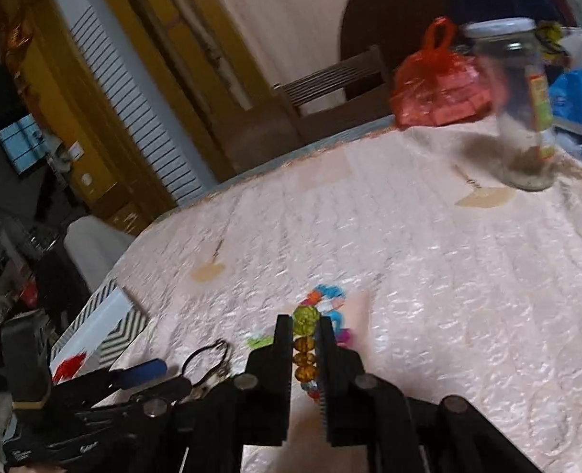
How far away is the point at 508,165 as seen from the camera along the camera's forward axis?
10.34 inches

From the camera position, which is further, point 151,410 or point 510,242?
point 510,242

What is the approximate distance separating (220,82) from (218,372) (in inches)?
45.00

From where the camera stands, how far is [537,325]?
140mm

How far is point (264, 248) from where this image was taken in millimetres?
401

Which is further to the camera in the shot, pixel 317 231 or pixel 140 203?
pixel 140 203

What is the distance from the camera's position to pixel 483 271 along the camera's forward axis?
201 mm

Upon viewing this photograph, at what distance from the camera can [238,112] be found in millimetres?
1140

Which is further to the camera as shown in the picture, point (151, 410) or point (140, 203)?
point (140, 203)

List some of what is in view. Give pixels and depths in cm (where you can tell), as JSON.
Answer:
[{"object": "red plastic bag", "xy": [437, 89], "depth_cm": 41.2}, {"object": "pink tablecloth", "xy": [456, 305], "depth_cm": 19.3}, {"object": "glass jar", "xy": [525, 113]}]

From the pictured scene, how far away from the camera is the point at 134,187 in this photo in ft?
4.309

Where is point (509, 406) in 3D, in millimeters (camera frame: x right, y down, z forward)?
(129, 99, 114)

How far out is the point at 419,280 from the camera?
22.9 centimetres

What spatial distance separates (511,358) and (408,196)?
23.5 centimetres

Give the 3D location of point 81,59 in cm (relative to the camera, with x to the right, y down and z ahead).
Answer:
(-102.7, -87.8, 96.2)

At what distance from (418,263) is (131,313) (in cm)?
37.9

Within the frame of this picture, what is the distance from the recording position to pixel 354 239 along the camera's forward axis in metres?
0.320

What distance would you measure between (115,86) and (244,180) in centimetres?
99.7
